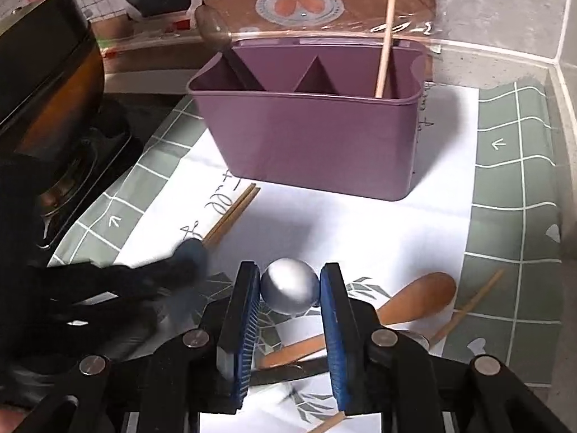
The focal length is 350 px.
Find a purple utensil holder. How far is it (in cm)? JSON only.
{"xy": [314, 133], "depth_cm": 25.9}
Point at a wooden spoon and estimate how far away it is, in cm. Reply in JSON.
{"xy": [403, 298], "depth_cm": 23.2}
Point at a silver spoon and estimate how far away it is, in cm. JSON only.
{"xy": [289, 284], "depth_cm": 11.4}
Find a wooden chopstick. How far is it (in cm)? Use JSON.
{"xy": [389, 15], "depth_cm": 24.6}
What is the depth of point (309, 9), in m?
0.385
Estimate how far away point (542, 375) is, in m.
0.156
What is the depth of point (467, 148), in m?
0.308
